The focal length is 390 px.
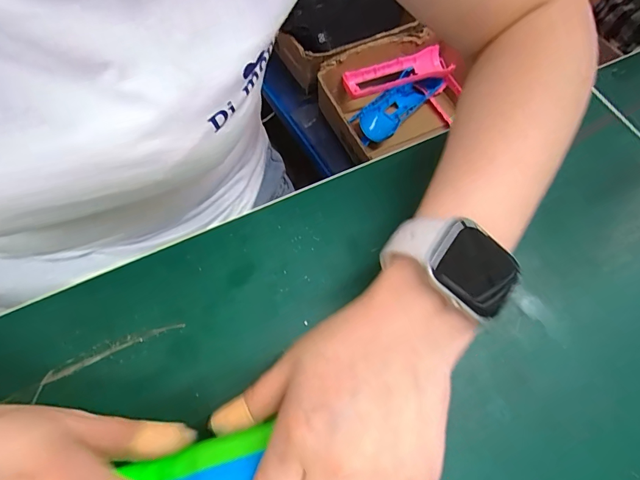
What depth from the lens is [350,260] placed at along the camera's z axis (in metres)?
0.296

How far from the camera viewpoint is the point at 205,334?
0.266 meters

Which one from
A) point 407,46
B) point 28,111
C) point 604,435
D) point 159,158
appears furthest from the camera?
point 407,46

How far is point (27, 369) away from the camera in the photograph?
246 mm

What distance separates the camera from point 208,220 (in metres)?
0.337

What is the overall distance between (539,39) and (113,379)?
32.9cm

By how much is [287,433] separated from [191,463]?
6.1cm

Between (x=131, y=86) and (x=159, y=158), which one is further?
(x=159, y=158)

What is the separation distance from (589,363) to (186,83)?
0.312m

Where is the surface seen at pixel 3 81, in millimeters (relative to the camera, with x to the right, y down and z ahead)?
(-131, -66, 161)

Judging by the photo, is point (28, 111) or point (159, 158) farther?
point (159, 158)

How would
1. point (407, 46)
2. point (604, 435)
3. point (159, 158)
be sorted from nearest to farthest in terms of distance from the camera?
point (159, 158)
point (604, 435)
point (407, 46)

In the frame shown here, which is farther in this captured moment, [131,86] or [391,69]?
[391,69]

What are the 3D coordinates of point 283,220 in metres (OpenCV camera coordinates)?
(-0.028, -0.015, 0.304)

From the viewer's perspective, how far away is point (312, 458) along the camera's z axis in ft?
0.558

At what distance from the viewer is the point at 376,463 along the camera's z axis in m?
0.170

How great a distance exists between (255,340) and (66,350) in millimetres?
122

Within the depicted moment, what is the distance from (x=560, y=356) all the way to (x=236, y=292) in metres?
0.233

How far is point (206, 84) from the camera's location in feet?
0.639

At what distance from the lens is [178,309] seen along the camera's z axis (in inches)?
10.63

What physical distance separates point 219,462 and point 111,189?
0.153 metres

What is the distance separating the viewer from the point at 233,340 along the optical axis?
10.48 inches

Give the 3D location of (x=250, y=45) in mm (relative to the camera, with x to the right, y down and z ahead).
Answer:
(-34, -97, 193)
